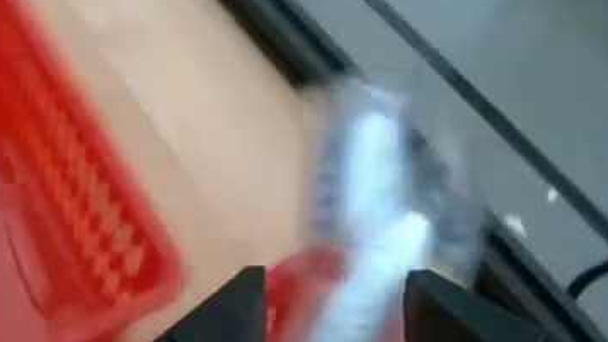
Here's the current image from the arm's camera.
Input: Find the difference in distance from the camera, point column 605, row 140 versus point column 269, row 118. (Unit: inches)
Output: That's about 56.1 inches.
Input: camera to point column 513, row 5 distance pls
(Unit: inches)
Output: Somewhere near 76.4 inches.
Input: please estimate depth for point column 145, row 109
(Unit: inches)
Output: Roughly 8.1 inches.
Input: What's the depth of point column 113, row 113 in this frame? (Unit: inches)
Output: Roughly 7.9 inches.
Input: Quick one: depth of point column 55, row 188? (Unit: inches)
Output: Roughly 6.7 inches.
Input: Say the depth of point column 573, row 250. (Unit: inches)
Output: I'd estimate 53.6 inches.
